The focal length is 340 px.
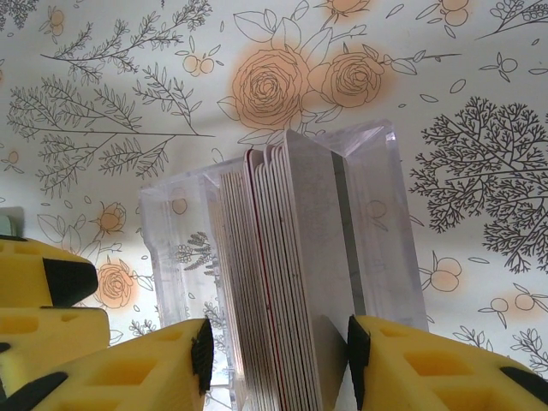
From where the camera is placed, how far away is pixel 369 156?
15.3cm

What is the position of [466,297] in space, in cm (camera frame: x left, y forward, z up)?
(-8.1, 14.1, -3.9)

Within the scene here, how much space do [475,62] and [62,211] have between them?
237mm

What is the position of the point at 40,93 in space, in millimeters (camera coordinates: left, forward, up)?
(152, 214, 72)

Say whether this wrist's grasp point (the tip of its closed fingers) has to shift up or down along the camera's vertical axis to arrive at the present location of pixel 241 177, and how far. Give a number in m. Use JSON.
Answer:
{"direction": "up", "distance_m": 0.044}

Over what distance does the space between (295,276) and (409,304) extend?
0.080 metres

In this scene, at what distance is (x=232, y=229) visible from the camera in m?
0.107

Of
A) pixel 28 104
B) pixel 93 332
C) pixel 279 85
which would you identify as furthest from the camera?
pixel 28 104

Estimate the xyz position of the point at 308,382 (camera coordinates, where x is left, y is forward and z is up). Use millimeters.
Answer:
(-9, 91, -48)

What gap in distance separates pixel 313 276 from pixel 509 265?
0.095 metres

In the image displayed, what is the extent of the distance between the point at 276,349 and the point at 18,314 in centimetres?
8.4

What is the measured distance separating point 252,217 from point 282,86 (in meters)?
0.092

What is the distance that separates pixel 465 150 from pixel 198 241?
0.135 m

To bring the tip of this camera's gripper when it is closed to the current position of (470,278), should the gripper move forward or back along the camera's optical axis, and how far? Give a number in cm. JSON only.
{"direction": "forward", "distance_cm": 4.7}

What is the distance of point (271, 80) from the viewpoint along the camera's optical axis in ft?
0.549

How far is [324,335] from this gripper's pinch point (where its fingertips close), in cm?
1.3

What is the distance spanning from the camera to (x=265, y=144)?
16.8cm

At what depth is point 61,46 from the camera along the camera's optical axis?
20.9 cm

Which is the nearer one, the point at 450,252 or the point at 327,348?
the point at 327,348

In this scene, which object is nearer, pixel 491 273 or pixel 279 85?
pixel 491 273

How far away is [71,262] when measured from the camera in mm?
153

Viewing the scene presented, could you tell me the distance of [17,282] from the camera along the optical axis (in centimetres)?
14.1

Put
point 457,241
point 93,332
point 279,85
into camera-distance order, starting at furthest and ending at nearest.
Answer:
point 279,85
point 457,241
point 93,332

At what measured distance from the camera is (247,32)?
0.171 m

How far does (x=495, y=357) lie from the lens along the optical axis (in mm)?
66

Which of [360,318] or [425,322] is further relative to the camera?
[425,322]

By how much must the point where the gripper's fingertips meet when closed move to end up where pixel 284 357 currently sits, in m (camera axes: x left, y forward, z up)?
(-0.001, 0.002, -0.008)
